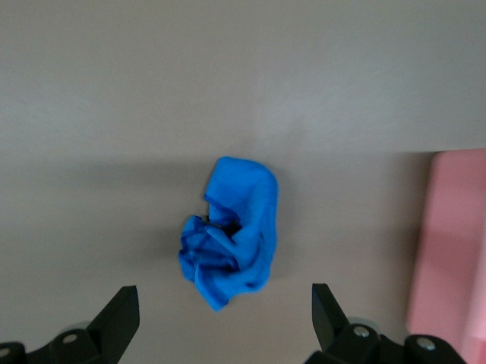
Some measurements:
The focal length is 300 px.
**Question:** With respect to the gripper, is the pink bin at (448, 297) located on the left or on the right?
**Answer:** right

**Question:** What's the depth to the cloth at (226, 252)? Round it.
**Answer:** 29 centimeters

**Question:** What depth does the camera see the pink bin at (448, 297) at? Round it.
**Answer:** 28 centimeters

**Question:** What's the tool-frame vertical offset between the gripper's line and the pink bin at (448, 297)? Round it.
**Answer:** down 6 centimeters

